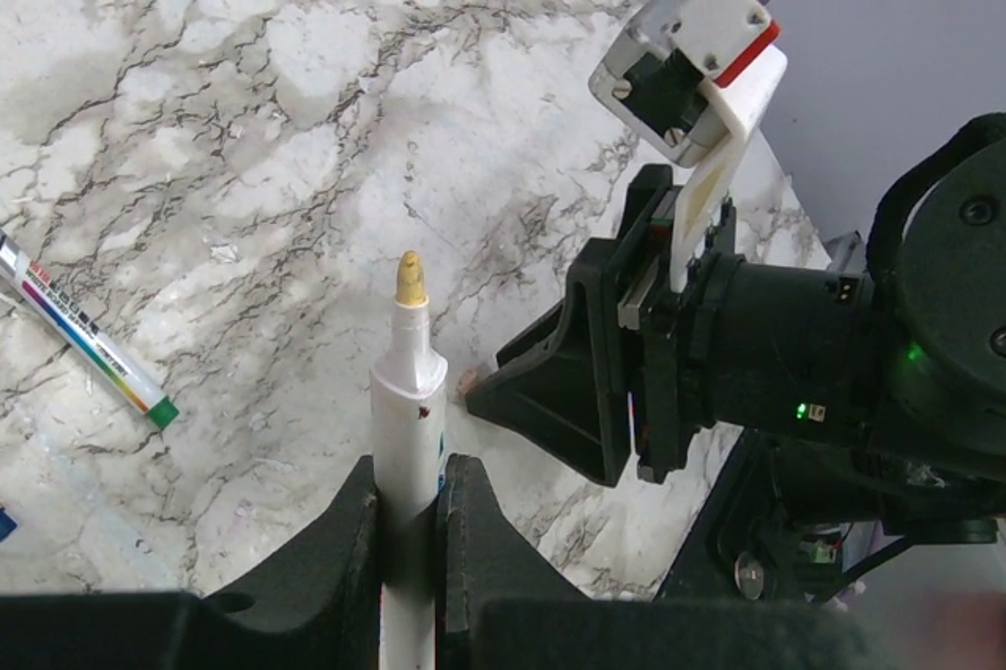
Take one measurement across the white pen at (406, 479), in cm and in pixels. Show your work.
Real size ≈ 1.1 cm
Endpoints: (376, 479), (441, 481)
Size in pixels = √((441 − 376)² + (481 − 479)²) = 65 px
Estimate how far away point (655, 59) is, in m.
0.180
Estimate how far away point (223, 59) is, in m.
0.289
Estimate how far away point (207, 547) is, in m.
0.243
